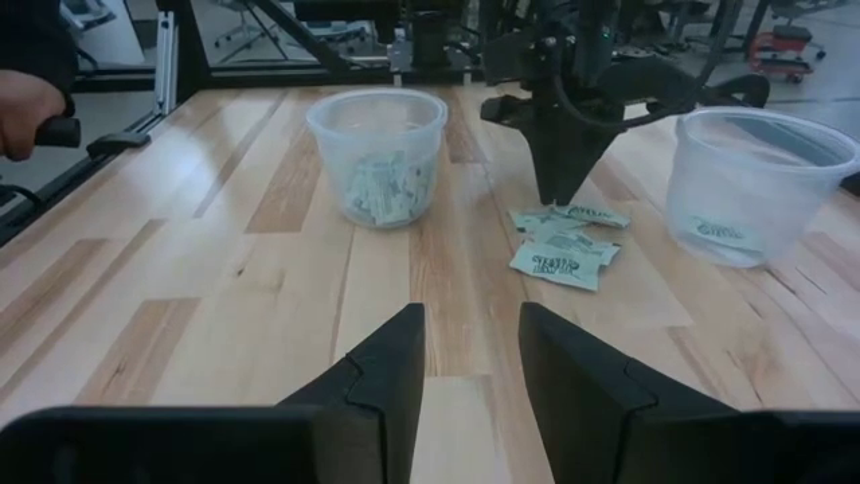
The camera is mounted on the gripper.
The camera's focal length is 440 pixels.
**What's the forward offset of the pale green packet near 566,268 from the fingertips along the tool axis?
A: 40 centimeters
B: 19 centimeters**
B

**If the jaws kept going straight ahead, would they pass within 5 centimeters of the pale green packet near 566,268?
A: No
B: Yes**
A

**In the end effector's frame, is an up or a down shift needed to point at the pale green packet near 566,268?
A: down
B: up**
A

